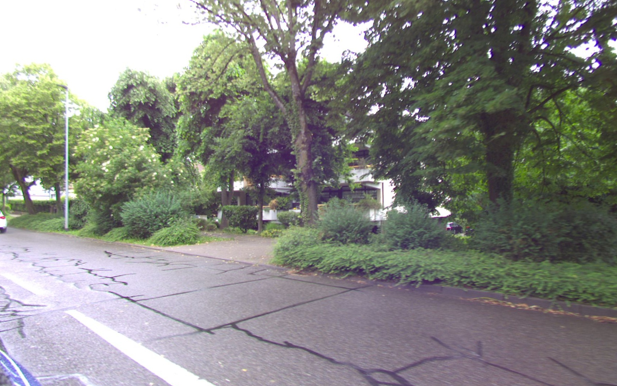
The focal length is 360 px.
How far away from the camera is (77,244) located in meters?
15.4

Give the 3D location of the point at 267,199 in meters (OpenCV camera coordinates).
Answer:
(-2.18, 0.32, 19.29)

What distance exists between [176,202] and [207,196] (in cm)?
1777

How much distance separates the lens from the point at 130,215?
16.0m

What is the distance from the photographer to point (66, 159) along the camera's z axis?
24.7 meters

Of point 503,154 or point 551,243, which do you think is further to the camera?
point 503,154

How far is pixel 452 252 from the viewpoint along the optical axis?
25.2 feet

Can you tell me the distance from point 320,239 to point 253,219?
10.5 m

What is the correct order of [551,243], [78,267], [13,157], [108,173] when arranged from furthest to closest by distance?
[13,157] → [108,173] → [78,267] → [551,243]

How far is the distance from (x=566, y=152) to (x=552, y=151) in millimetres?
1121

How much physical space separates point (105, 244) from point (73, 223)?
951cm

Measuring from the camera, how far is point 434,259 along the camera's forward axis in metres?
7.03

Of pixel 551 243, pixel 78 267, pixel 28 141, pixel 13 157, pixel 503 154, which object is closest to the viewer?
pixel 551 243

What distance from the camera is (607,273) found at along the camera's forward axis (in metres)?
5.69

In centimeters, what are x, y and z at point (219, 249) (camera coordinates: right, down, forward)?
(-326, 202, 1333)

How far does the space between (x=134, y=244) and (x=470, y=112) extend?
45.2 feet

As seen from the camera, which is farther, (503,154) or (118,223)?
(118,223)

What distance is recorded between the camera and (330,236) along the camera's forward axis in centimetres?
940

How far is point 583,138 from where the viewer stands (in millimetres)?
16033

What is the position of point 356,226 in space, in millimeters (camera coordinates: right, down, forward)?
(1207, 822, 9206)

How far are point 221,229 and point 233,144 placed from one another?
20.4 ft

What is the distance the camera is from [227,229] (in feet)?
71.5

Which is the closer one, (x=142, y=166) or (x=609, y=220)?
(x=609, y=220)
